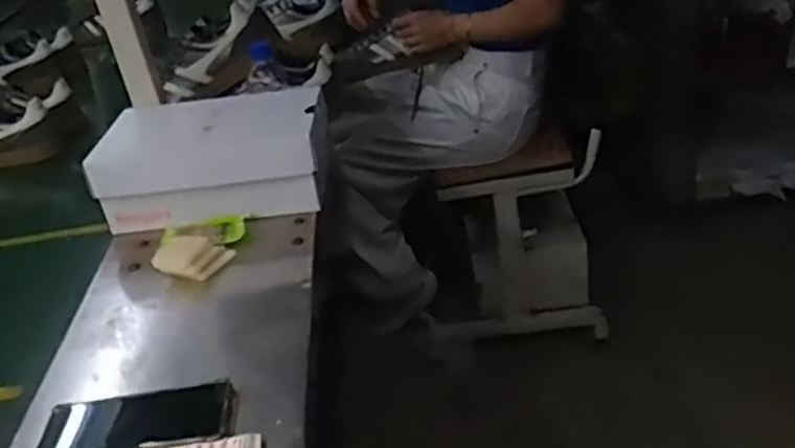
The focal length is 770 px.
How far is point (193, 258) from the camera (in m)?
0.89
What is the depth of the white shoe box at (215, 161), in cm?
105.0
